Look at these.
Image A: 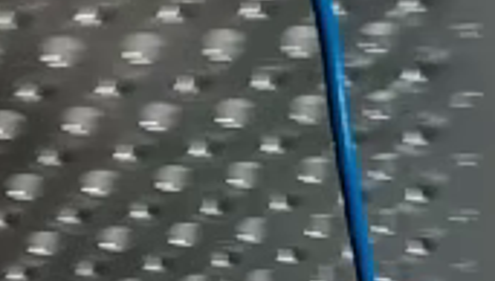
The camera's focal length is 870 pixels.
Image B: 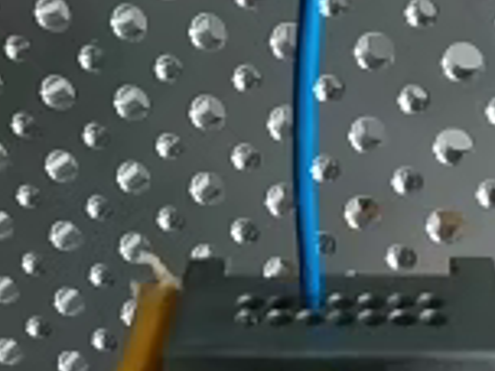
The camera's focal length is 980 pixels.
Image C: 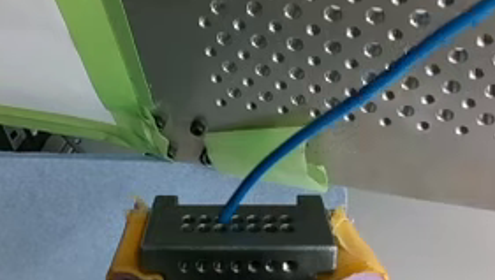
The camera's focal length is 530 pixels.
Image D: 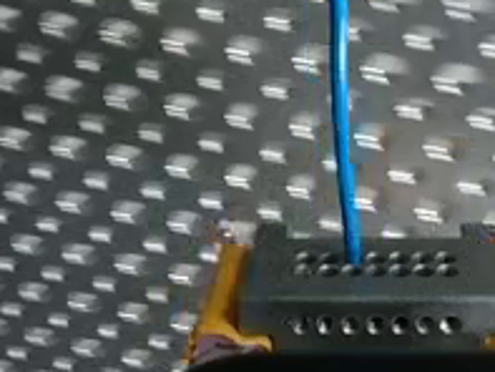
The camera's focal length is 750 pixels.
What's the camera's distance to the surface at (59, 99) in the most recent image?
Looks like 0.246 metres.
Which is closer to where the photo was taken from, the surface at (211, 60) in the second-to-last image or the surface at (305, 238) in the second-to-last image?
The nearer one is the surface at (305, 238) in the second-to-last image.
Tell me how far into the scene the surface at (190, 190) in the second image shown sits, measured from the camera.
The surface at (190, 190) in the second image shown sits about 0.248 metres away.
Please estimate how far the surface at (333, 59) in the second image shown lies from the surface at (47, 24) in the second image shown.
approx 0.072 metres
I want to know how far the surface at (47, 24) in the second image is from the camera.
The surface at (47, 24) in the second image sits about 0.243 metres away.
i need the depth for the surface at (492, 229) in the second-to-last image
The surface at (492, 229) in the second-to-last image sits about 0.370 metres away.
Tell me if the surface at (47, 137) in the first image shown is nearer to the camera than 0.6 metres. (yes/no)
yes
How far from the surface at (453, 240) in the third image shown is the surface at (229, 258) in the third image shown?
0.325 metres
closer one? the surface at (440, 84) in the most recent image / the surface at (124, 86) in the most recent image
The surface at (440, 84) in the most recent image is nearer.
